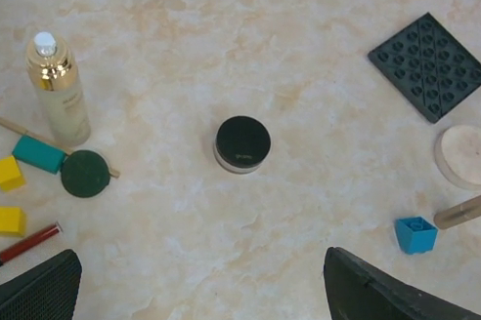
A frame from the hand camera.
1. Which way should I push the dark green disc to get it closer to the yellow cube at <9, 179>: right or left, from the camera's view?
left
2. To check whether a tray fits between them, you run a ruler from the dark green disc toward the yellow cube at <9, 179>. Which way in the picture does it point, right or left?
left
3. To drop the teal block at <34, 152> out of the shot soonest, which way should the camera pan, right or left?
right
4. Right or left: which direction should I push the teal block at <34, 152> to widen its gap from the photo's centre line?
left
